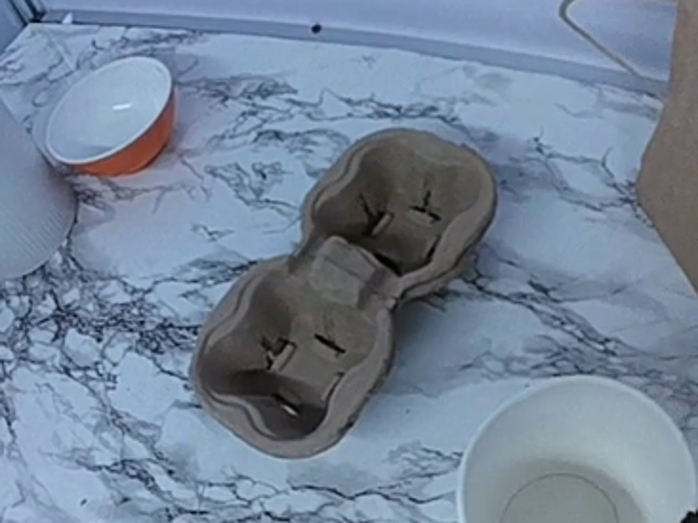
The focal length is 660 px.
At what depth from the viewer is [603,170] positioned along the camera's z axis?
434mm

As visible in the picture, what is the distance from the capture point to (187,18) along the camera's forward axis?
0.66 m

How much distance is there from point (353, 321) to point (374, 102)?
0.22 metres

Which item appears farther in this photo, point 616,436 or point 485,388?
point 485,388

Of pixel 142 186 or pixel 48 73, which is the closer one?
pixel 142 186

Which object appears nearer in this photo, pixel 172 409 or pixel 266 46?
pixel 172 409

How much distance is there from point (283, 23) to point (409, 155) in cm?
28.3

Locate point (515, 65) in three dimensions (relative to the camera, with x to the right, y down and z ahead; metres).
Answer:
(0.135, -0.159, 0.509)

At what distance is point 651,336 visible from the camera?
36.4 centimetres

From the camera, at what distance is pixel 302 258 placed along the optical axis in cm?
38.5

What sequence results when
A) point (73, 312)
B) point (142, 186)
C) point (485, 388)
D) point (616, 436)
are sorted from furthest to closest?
point (142, 186)
point (73, 312)
point (485, 388)
point (616, 436)

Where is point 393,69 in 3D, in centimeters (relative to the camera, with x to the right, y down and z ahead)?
(3.7, -15.9, 53.2)

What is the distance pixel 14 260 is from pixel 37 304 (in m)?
0.04

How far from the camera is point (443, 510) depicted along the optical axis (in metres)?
0.34

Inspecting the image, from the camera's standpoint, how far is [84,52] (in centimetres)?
65.9

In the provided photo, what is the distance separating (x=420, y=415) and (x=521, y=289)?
10.2 cm

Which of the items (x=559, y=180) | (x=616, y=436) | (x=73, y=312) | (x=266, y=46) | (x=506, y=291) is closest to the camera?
(x=616, y=436)

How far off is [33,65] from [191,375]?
506 millimetres

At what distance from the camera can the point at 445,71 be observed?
518 millimetres

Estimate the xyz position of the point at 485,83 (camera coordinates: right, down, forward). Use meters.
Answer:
(0.108, -0.142, 0.503)

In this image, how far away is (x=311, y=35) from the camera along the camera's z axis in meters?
0.60

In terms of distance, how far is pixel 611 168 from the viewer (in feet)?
1.42

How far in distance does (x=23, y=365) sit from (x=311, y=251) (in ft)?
0.81
